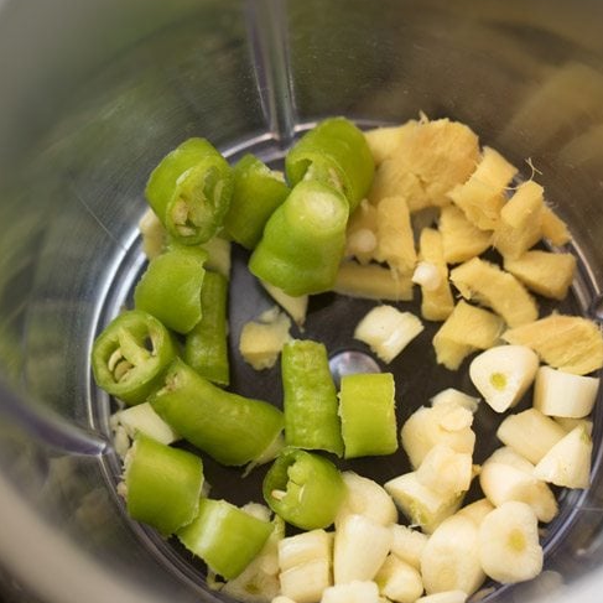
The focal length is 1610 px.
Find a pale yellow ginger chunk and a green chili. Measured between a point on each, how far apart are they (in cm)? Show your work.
Pale yellow ginger chunk: at (429, 162), depth ≈ 29.1 cm
Green chili: at (216, 416), depth ≈ 27.3 cm
Offset in the image plane ≈ 5.8 cm
Depth offset = 29.1 - 27.3 = 1.8 cm
Distance = √(offset in the image plane² + depth offset²) = √(5.8² + 1.8²) = 6.1 cm
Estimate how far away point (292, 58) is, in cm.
29.1
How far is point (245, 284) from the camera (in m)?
0.298
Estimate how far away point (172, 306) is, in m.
0.278
